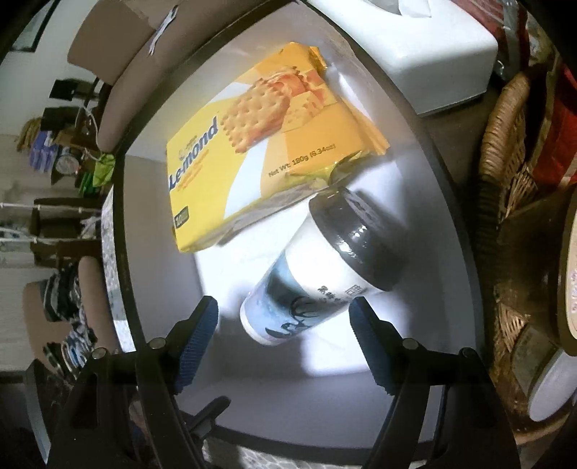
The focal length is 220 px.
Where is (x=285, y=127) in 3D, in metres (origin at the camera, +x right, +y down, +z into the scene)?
(0.001, -0.080, 0.143)

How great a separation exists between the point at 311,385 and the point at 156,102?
1.140 feet

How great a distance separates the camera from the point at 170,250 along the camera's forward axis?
267 millimetres

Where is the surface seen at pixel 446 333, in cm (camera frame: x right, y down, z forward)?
(13.9, 7.9, 14.0)

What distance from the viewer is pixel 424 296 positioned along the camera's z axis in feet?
0.511

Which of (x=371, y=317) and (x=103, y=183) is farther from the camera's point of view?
(x=103, y=183)

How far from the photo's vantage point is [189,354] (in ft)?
0.236

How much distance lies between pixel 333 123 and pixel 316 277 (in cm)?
10.1

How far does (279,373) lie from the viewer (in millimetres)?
227

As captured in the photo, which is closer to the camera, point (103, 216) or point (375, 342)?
point (375, 342)

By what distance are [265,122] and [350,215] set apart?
9.4cm

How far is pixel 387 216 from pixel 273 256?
0.120 meters

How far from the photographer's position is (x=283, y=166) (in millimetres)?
146

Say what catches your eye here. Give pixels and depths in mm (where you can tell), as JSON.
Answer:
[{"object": "wicker basket", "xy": [505, 144]}, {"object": "yellow Le-mond cracker pack", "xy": [263, 144], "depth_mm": 152}, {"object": "white tissue box", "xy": [422, 47]}, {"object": "white black-rimmed container", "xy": [444, 202]}]

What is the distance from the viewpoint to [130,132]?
205 millimetres

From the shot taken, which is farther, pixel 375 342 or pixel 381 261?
pixel 381 261

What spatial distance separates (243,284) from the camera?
0.251 m

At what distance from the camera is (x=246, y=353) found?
0.824 feet
